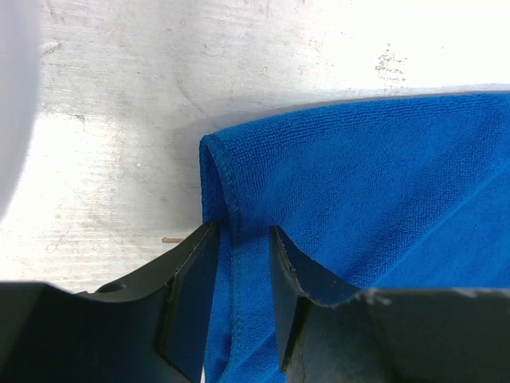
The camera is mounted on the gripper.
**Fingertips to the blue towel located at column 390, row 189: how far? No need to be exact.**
0.08 metres in a straight line.

